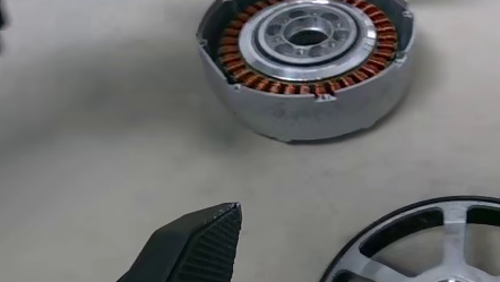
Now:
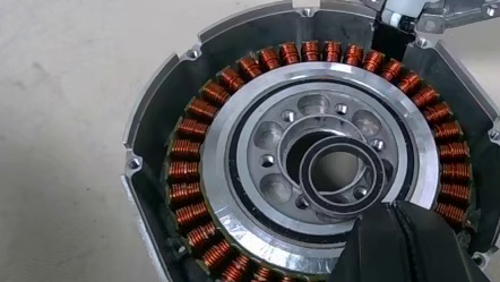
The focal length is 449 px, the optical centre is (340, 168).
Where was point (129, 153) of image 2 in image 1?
[199, 38]
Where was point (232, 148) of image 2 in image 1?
[255, 35]
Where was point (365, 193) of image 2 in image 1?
[333, 45]
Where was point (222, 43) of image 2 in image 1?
out of view
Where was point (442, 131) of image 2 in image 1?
[378, 20]
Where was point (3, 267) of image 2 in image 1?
[125, 125]
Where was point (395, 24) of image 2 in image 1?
out of view
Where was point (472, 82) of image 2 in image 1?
out of view
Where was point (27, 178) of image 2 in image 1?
[135, 86]
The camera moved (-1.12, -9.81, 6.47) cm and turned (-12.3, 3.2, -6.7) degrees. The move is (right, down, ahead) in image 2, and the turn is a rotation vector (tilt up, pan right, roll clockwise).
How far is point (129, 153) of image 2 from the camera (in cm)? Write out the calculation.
Same point in image 1: (199, 38)
Lens distortion: small
Without the rotation = (199, 38) rotated by (12.3, -3.2, 6.7) degrees = (180, -99)
Shift in y = -99 - 153 = -252 px
Pixels from centre = -99 - 168 = -267 px
Depth = (focal length · move down - pixels from centre · move ahead) / shift = (449 · (-9.81) - (-267) · 6.47) / (-252) = (-4404.69 - (-1727.49)) / (-252) = -2677.2 / (-252) = 10.6 cm
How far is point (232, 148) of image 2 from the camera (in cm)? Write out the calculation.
Same point in image 1: (255, 35)
Lens distortion: small
Without the rotation = (255, 35) rotated by (12.3, -3.2, 6.7) degrees = (243, -93)
Shift in y = -93 - 148 = -241 px
Pixels from centre = -93 - 168 = -261 px
Depth = (focal length · move down - pixels from centre · move ahead) / shift = (449 · (-9.81) - (-261) · 6.47) / (-241) = (-4404.69 - (-1688.67)) / (-241) = -2716.02 / (-241) = 11.3 cm
